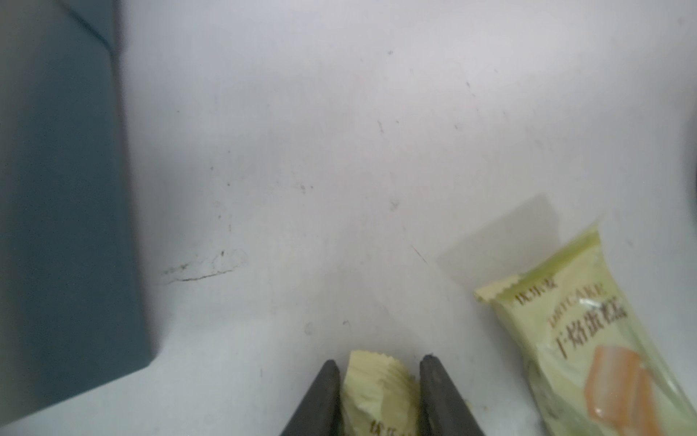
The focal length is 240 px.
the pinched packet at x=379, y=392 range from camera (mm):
70
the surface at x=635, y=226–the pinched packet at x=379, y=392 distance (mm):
124
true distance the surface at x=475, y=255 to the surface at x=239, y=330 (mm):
101
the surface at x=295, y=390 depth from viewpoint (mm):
95
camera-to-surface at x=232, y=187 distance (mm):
110
